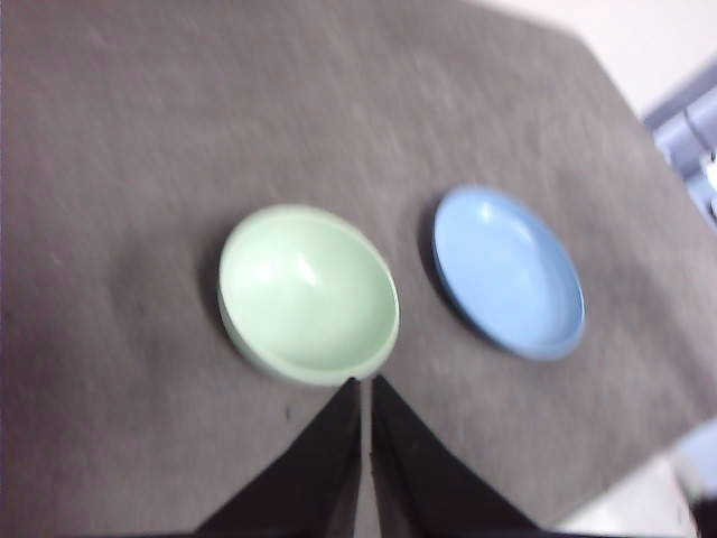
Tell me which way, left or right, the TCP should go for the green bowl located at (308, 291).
left
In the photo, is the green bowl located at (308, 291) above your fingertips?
yes
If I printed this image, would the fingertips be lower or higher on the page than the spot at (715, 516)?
higher
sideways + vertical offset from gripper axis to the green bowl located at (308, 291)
left 4.8 centimeters, then down 8.8 centimeters
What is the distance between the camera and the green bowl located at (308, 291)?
40.7 centimeters
